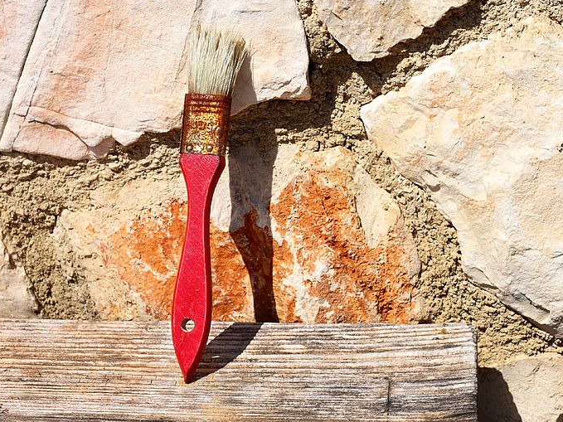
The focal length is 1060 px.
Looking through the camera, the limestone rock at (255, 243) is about 62 cm away.
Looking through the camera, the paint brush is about 58 cm away.
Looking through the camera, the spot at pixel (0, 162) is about 63 cm away.
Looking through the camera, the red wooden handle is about 58 cm away.
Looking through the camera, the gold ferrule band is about 58 cm away.
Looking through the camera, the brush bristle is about 57 cm away.
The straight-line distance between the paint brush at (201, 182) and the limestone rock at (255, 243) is 6 cm.
